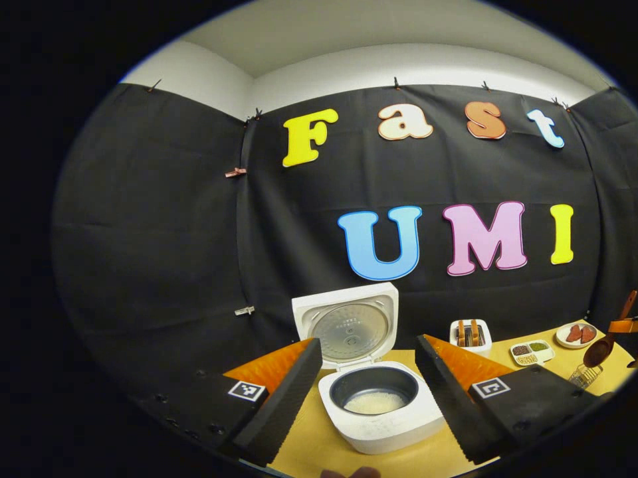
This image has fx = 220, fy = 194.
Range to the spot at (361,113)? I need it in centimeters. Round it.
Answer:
82 centimeters.
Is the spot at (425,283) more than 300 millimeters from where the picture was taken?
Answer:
Yes.
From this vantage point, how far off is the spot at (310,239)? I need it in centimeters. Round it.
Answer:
92 centimeters.
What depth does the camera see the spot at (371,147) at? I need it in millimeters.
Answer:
811 millimeters.
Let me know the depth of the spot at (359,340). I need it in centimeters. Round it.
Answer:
46 centimeters.
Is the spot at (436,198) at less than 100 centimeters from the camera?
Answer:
Yes.
